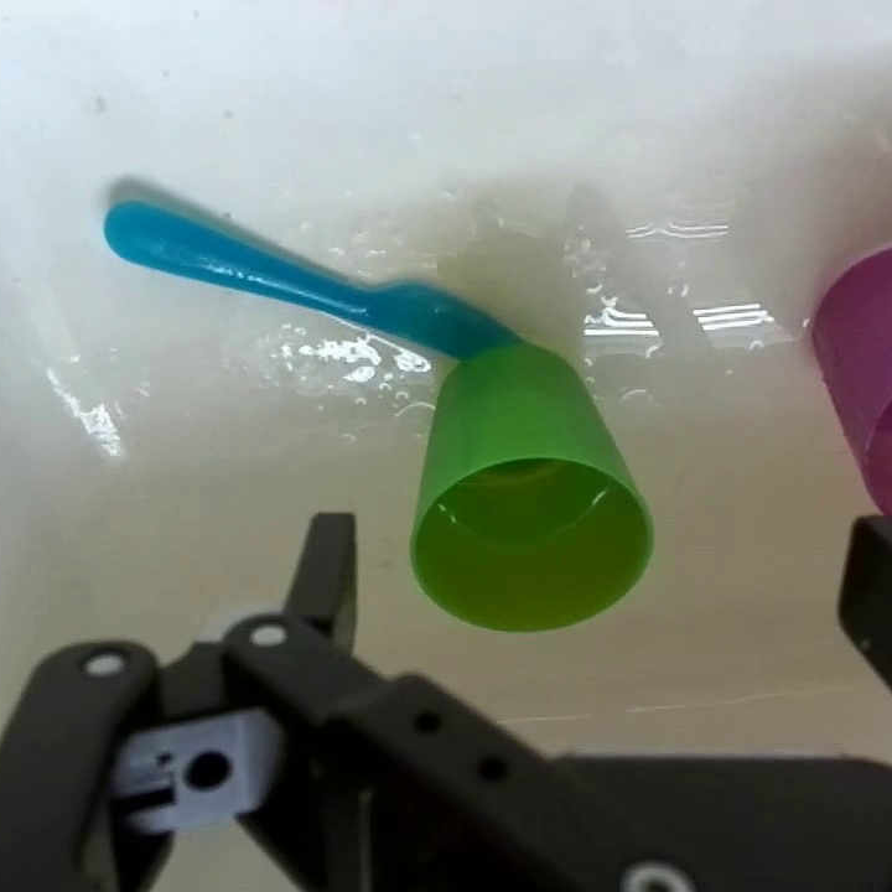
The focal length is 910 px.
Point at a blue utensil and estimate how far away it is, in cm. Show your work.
Position in the image: (245, 268)
Opposite edges: (105, 221), (513, 341)
Size in the image = sqrt((513 - 105)**2 + (341 - 221)**2) = 425 px
True size ~ 14.8 cm
Distance from the camera = focal length * true size / size in the image = 910 * 14.8 / 425 = 31.7 cm
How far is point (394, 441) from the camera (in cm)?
36.4
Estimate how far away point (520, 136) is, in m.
0.297
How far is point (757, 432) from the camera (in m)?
0.358
